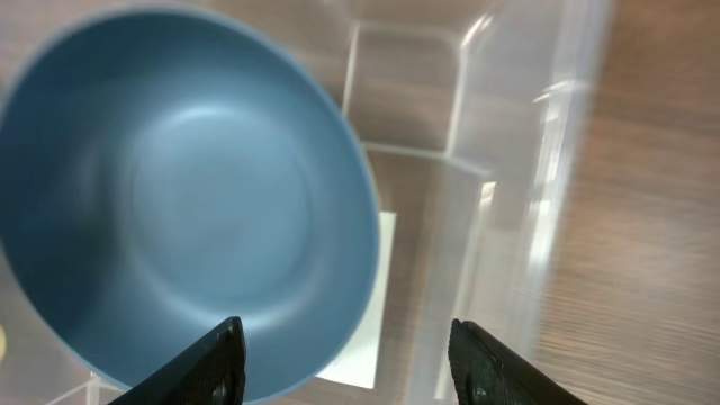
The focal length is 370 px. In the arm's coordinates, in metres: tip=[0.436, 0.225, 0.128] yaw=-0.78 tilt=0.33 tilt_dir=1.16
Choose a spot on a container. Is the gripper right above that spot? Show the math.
Container: at (456, 78)
Spot straight below the gripper: (379, 251)
Offset right in the picture ≈ 0.041 m
Offset up in the picture ≈ 0.094 m
Picture right, in the arm's axes = (cos(yaw), sin(yaw)) = (cos(-0.78), sin(-0.78)) = (0.711, -0.703)
Picture up, in the arm's axes = (-sin(yaw), cos(yaw)) = (0.703, 0.711)
Move = offset right · picture right + offset up · picture up = 0.041 · (0.711, -0.703) + 0.094 · (0.703, 0.711) = (0.095, 0.038) m
Goal = tip + move = (0.436, 0.225) + (0.095, 0.038) = (0.531, 0.263) m
Length of the move = √(0.095² + 0.038²) = 0.102 m
Lined up (within 0.02 m)? 0.102 ≥ 0.02, so no
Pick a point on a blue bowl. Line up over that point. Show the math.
Blue bowl: at (188, 209)
Spot straight below the gripper: (379, 251)
Offset right in the picture ≈ -0.127 m
Offset up in the picture ≈ 0.011 m
Picture right, in the arm's axes = (cos(yaw), sin(yaw)) = (cos(-0.78), sin(-0.78)) = (0.711, -0.703)
Picture up, in the arm's axes = (-sin(yaw), cos(yaw)) = (0.703, 0.711)
Move = offset right · picture right + offset up · picture up = -0.127 · (0.711, -0.703) + 0.011 · (0.703, 0.711) = (-0.083, 0.097) m
Goal = tip + move = (0.436, 0.225) + (-0.083, 0.097) = (0.353, 0.322) m
Length of the move = √((-0.083)² + 0.097²) = 0.128 m
Lined up before moving (within 0.02 m)? 0.128 ≥ 0.02, so no
